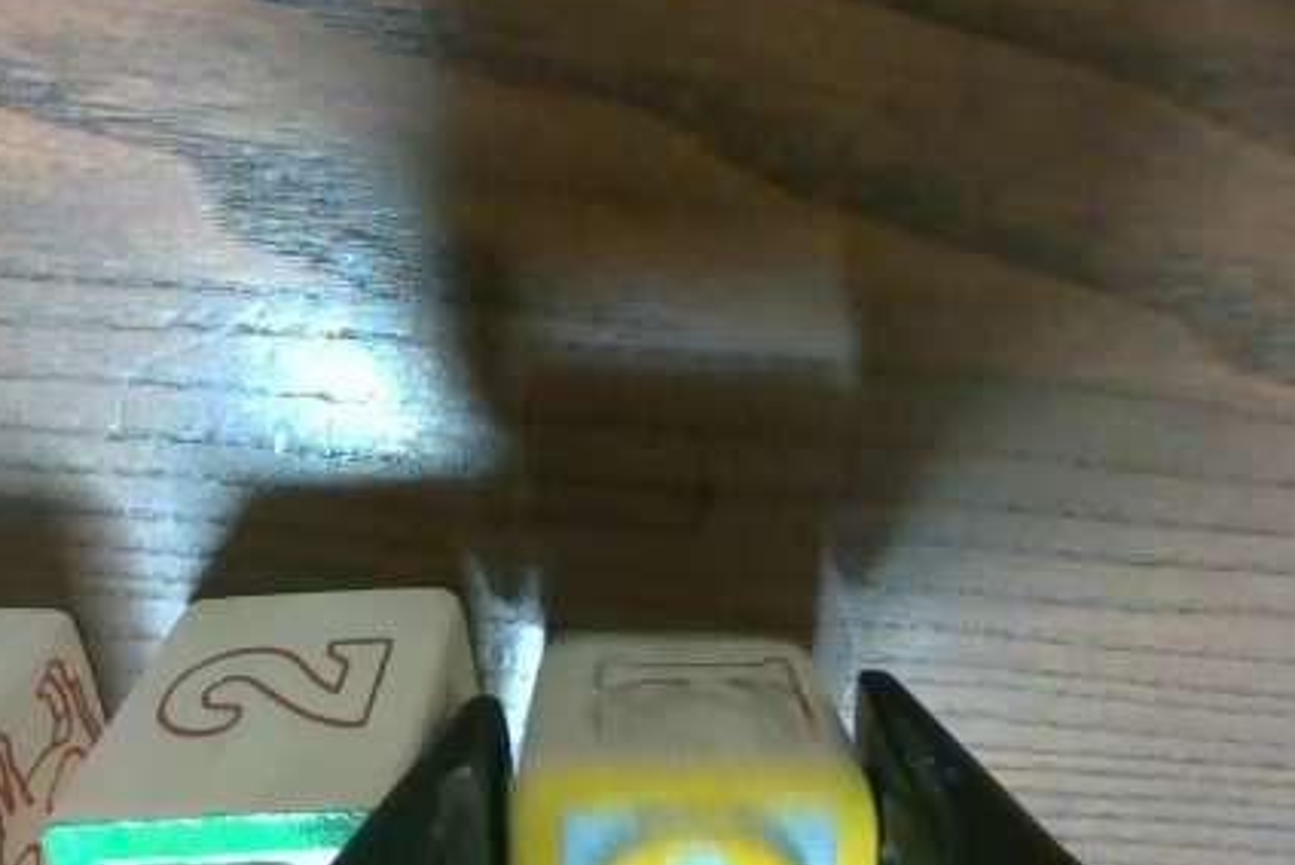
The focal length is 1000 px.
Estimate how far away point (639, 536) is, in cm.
10.4
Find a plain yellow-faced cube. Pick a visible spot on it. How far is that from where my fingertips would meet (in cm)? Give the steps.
Where the fingertips would meet: pixel (653, 772), depth ≈ 9.5 cm
Plain yellow-faced cube: pixel (697, 811), depth ≈ 7.9 cm
Forward = object depth − fingertip depth = 7.9 − 9.5 = -1.6 cm
Right of the fingertips ≈ 0.4 cm
Down from the fingertips ≈ -0.2 cm
Distance = √(forward² + right² + down²) = √((-1.6)² + 0.4² + (-0.2)²) = 1.7 cm
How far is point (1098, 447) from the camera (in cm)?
10.1
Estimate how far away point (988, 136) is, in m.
0.087
